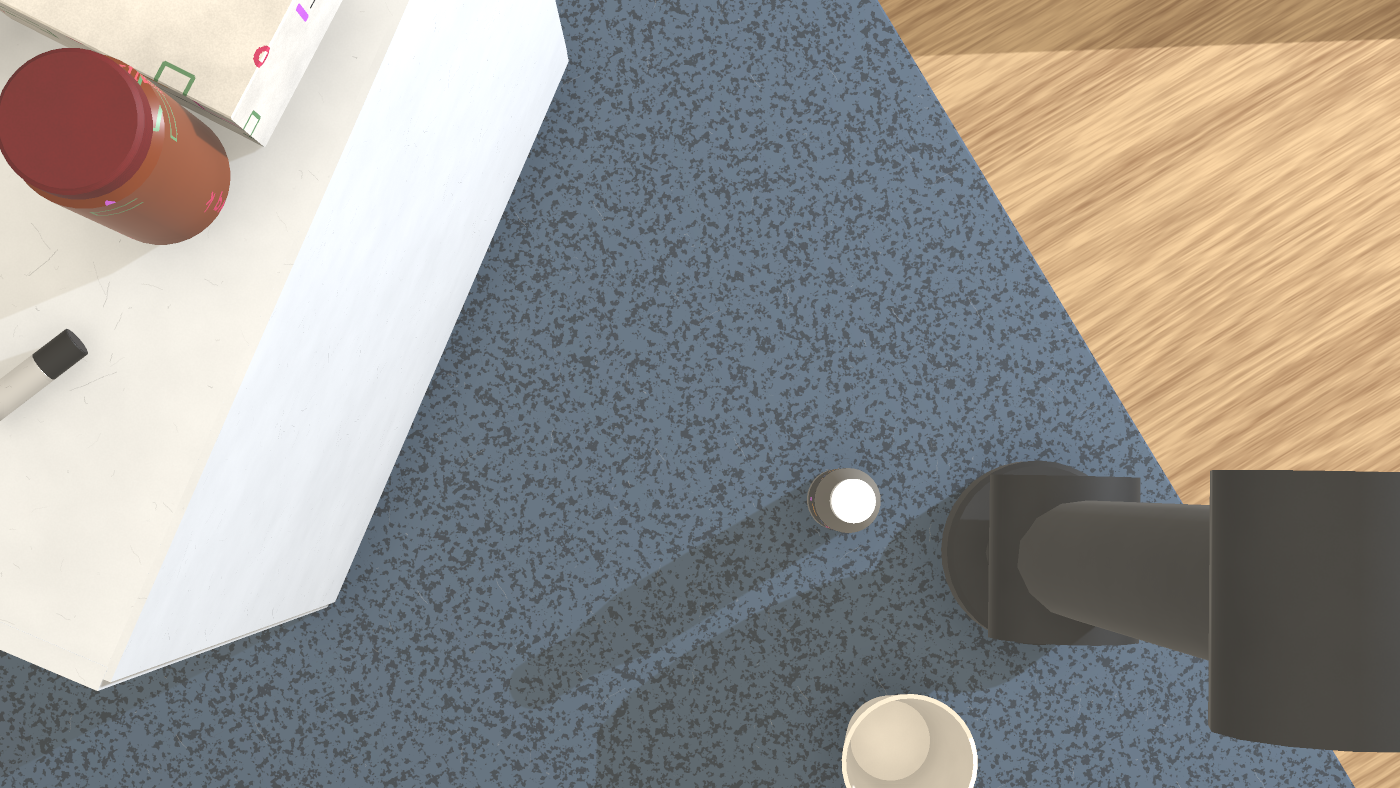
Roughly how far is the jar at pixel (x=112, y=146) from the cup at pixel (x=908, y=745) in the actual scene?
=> 0.82 meters
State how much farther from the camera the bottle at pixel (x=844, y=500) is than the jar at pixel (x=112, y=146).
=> 0.54 meters
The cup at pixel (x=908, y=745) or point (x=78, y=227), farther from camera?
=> the cup at pixel (x=908, y=745)
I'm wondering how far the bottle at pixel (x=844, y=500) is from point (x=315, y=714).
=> 0.42 meters
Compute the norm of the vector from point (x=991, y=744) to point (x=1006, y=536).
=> 0.21 meters
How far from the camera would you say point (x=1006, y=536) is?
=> 1.19 meters
